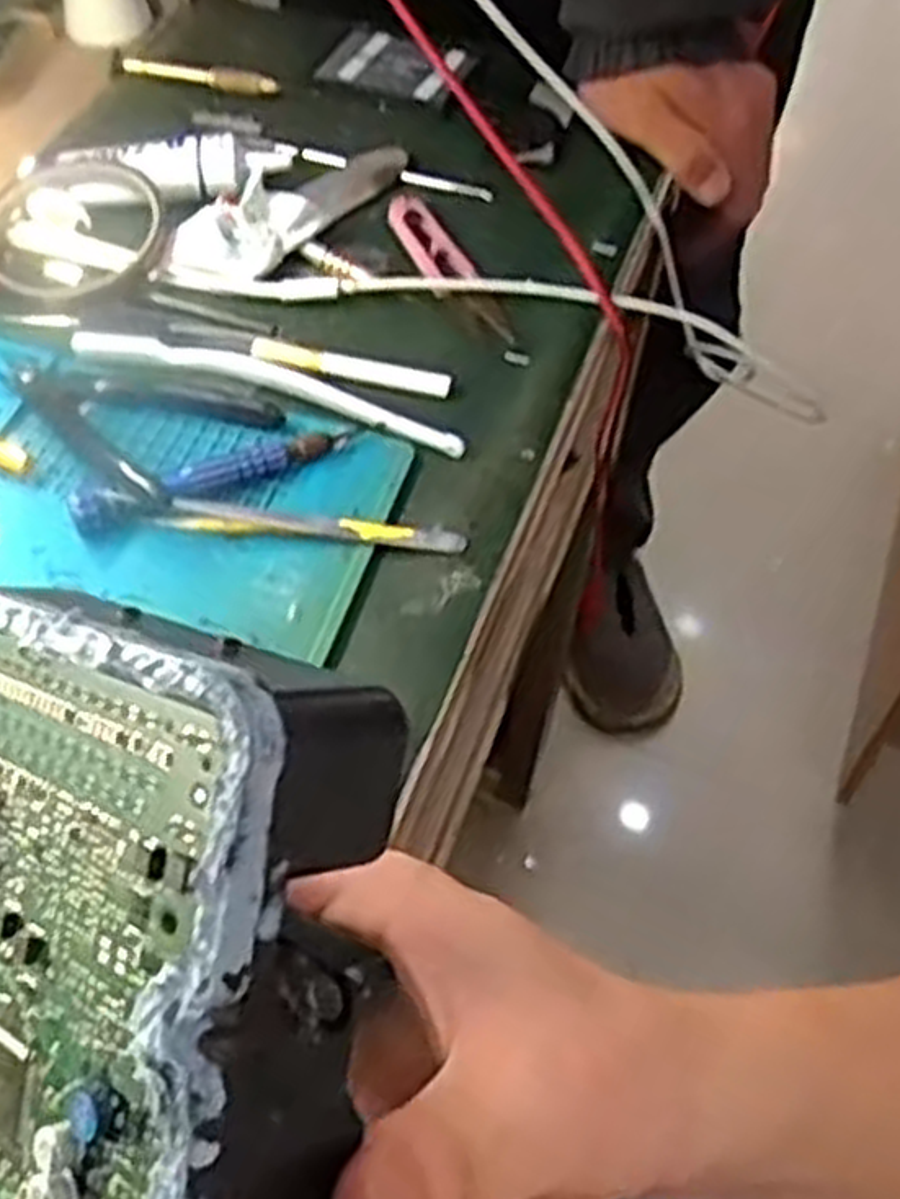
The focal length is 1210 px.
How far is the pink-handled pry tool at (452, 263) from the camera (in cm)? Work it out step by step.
Edges: (392, 197), (512, 347)
Real size across the view ≈ 8.8 cm
Size in the image = √((512 − 392)² + (347 − 197)²) = 192 px
Distance from the camera = focal length × real size ÷ size in the image = 1210 × 8.8 ÷ 192 = 55.5 cm
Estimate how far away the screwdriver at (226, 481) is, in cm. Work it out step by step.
Edges: (70, 515), (353, 439)
Real size across the view ≈ 11.1 cm
Size in the image = √((353 − 70)² + (515 − 439)²) = 293 px
Distance from the camera = focal length × real size ÷ size in the image = 1210 × 11.1 ÷ 293 = 45.8 cm
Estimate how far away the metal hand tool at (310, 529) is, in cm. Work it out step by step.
Edges: (160, 513), (468, 546)
Real size across the view ≈ 11.4 cm
Size in the image = √((468 − 160)² + (546 − 513)²) = 310 px
Distance from the camera = focal length × real size ÷ size in the image = 1210 × 11.4 ÷ 310 = 44.5 cm
